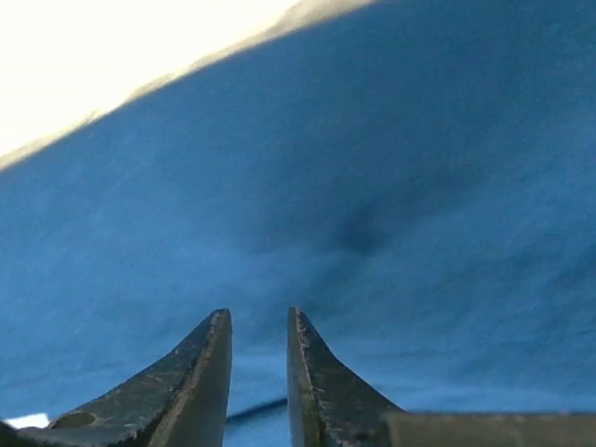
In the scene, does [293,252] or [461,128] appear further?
[293,252]

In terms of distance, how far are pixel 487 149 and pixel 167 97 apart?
3.53 inches

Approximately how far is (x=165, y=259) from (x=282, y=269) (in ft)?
0.12

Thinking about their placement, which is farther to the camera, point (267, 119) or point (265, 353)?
point (265, 353)

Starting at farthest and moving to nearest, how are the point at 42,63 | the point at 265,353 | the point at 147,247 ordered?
the point at 265,353
the point at 147,247
the point at 42,63

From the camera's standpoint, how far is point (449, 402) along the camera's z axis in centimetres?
19.9

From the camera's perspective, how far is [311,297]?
0.591ft

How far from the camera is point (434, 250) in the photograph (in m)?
0.17

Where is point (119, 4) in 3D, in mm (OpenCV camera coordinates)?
(-44, -54, 134)

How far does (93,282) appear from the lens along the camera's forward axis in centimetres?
17.2

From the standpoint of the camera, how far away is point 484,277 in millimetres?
179

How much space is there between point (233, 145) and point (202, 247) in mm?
36

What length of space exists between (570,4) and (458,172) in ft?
0.16

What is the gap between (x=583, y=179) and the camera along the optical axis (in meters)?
0.16

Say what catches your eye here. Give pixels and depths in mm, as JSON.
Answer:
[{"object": "shirt", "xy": [443, 206], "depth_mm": 165}]

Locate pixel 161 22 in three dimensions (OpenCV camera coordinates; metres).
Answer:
(-0.034, -0.051, 0.136)

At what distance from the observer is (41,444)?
40 millimetres

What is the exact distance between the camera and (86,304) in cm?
17.6
